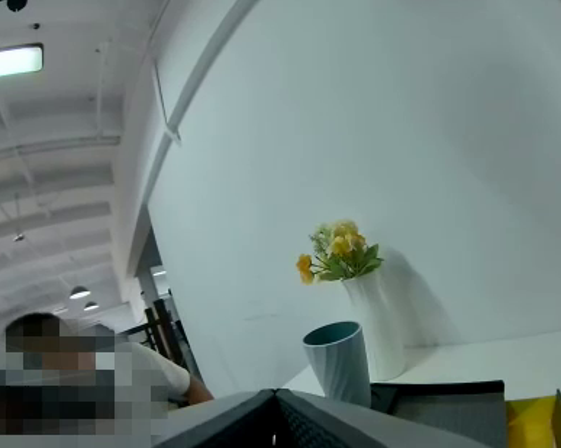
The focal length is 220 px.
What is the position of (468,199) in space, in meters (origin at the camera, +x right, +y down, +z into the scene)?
(0.374, -0.068, 0.369)

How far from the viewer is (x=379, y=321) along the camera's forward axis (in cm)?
38.6

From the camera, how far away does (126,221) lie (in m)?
2.614

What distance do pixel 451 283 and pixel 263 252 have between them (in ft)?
2.038

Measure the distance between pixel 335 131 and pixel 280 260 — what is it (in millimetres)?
447

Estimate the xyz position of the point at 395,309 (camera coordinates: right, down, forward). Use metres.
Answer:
(0.293, 0.206, 0.486)

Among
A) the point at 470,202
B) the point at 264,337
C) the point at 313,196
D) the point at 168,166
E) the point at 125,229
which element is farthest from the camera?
the point at 125,229

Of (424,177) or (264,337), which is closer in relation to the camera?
(424,177)

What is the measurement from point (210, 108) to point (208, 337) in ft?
4.628

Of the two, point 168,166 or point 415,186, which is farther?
point 168,166

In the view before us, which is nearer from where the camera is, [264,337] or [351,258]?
[351,258]

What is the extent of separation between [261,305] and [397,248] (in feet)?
1.989

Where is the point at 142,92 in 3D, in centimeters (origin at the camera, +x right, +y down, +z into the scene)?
(-112.2, -115.9, 160.6)

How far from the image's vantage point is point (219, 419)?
6.5 cm

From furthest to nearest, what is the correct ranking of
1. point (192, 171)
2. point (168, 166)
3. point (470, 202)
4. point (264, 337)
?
point (168, 166) → point (192, 171) → point (264, 337) → point (470, 202)

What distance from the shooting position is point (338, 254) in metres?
0.420

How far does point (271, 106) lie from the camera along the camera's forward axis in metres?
0.733

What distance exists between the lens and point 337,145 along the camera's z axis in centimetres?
58.2

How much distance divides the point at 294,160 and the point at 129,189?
2.342 m

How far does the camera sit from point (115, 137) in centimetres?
236.4

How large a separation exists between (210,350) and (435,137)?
1.684 meters

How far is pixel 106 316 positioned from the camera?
12.951ft

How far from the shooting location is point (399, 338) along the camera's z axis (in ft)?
1.288
